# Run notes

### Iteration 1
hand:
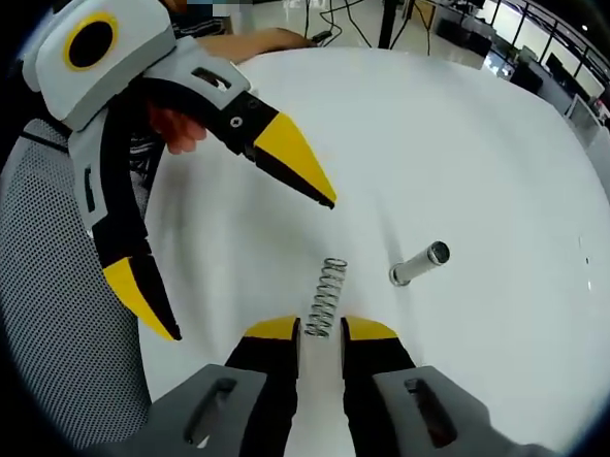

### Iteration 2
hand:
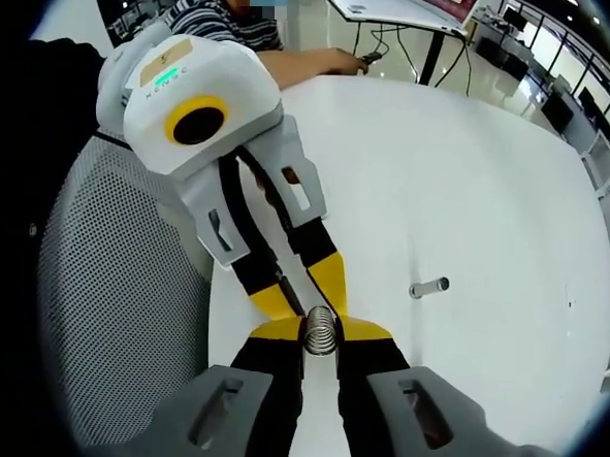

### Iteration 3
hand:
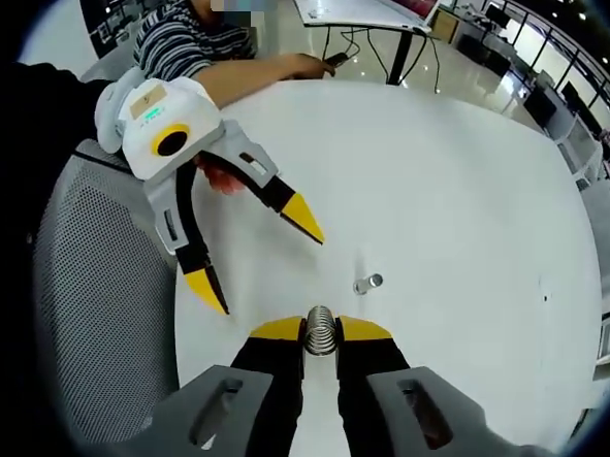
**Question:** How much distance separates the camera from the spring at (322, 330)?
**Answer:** roughly 10.1 cm

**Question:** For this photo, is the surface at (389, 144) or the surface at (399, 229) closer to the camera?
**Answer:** the surface at (399, 229)

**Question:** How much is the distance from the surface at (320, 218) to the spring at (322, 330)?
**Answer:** roughly 17.0 cm

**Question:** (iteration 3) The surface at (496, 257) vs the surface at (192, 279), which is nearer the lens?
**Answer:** the surface at (192, 279)

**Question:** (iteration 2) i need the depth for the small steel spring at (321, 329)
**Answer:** roughly 10.4 cm

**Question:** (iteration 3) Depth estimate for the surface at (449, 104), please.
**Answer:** roughly 36.3 cm

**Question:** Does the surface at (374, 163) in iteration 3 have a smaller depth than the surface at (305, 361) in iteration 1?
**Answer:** no

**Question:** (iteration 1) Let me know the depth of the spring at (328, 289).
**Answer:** roughly 13.8 cm

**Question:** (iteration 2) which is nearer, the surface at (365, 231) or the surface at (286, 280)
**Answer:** the surface at (286, 280)

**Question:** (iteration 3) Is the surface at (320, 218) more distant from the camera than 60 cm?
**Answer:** no

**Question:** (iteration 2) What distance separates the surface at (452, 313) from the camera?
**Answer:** roughly 18.6 cm

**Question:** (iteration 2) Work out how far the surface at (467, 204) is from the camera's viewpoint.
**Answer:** roughly 23.5 cm

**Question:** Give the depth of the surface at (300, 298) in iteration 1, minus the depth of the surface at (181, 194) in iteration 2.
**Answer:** 2.2 cm

